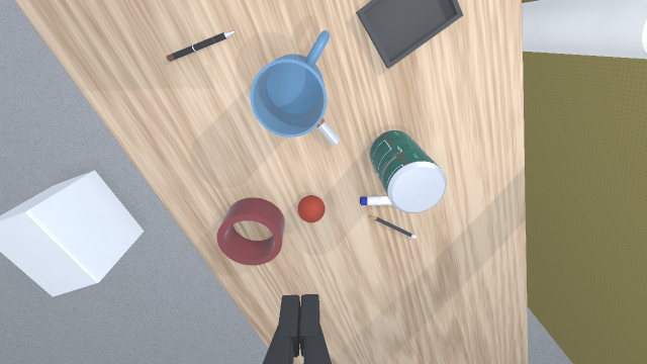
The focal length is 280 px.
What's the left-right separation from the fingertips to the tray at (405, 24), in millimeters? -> I'd say 117 millimeters to the right.
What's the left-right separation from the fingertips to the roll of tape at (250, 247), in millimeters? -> I'd say 107 millimeters to the left.
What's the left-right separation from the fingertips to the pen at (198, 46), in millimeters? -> I'd say 135 millimeters to the left.
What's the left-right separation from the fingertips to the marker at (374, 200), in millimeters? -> I'd say 97 millimeters to the right.
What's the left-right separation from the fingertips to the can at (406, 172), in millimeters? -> I'd say 103 millimeters to the right.
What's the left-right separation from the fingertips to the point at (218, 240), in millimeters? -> I'd say 143 millimeters to the left.
